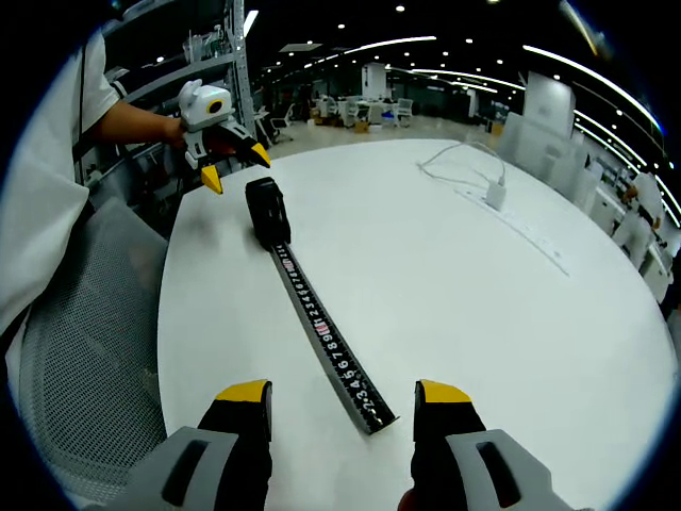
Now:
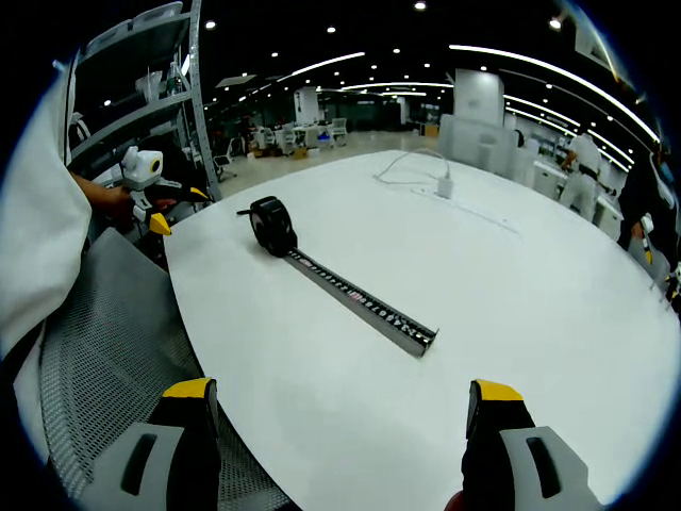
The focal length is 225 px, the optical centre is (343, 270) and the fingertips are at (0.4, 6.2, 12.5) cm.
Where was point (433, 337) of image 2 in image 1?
[392, 420]
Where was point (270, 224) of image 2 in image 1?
[260, 211]
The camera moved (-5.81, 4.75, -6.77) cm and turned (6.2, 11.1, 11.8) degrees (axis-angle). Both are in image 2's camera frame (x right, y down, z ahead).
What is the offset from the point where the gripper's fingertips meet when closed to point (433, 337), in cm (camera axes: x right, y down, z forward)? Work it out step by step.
Same point in image 1: (392, 420)
Lens distortion: too large to triangulate
Depth ≈ 20.4 cm
Right of the camera ≈ 8.9 cm
Down from the camera ≈ 6.7 cm
From the fingertips = (right, down, depth) - fingertips = (8.9, 6.7, 20.4) - (0.4, 6.2, 12.5) = (8.5, 0.5, 7.9) cm
Between the fingers? no
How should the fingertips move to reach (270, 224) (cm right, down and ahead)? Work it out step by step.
Same point in image 1: (260, 211)
Lens distortion: small
Corrected for the turn = (260, 211) rotated by (-6.2, -11.1, -11.8) degrees = (199, 256)
Disparity in x = 199 - 270 = -71 px
Pixels from centre = 199 - 343 = -144 px
Depth = (focal length · move right - pixels from centre · move ahead) / disparity = (225 · (-5.81) - (-144) · (-6.77)) / (-71) = (-1307.25 - 974.88) / (-71) = -2282.13 / (-71) = 32.1 cm
Right of the camera ≈ -10.9 cm
Down from the camera ≈ -6.9 cm
From the fingertips = (right, down, depth) - fingertips = (-10.9, -6.9, 32.1) - (0.4, 6.2, 12.5) = (-11.3, -13.1, 19.6) cm
Between the fingers? no
